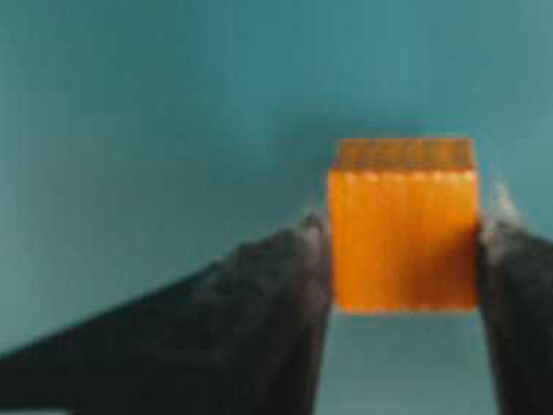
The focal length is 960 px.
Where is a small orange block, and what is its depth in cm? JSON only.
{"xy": [403, 221], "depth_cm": 15.1}
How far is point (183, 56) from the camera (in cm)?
23.0
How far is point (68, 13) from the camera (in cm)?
23.3
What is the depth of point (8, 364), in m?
0.09
